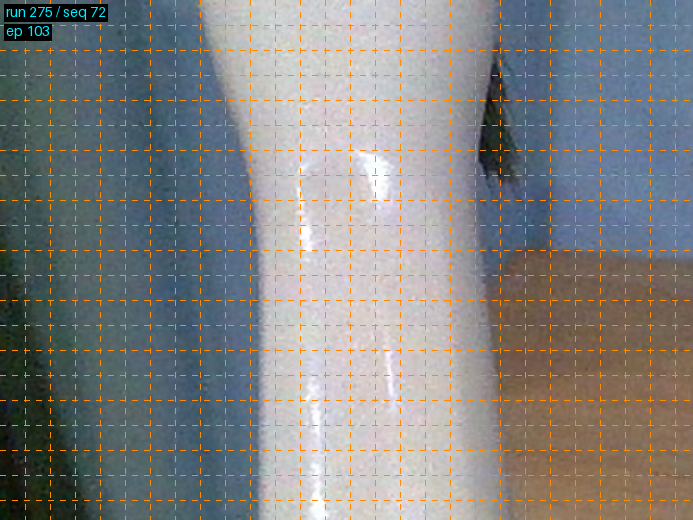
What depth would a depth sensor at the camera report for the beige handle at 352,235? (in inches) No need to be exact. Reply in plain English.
About 4 inches from the camera.

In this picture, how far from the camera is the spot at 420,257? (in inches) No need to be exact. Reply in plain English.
4 inches or so.

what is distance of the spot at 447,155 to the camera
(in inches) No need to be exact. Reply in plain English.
4 inches from the camera.

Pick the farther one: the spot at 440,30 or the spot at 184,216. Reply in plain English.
The spot at 184,216 is more distant.

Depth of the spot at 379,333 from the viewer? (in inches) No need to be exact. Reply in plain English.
Roughly 3 inches.

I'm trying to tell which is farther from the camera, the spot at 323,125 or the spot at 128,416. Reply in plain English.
The spot at 128,416 lies farther out.

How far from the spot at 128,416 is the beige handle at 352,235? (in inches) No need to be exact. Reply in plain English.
Around 33 inches.

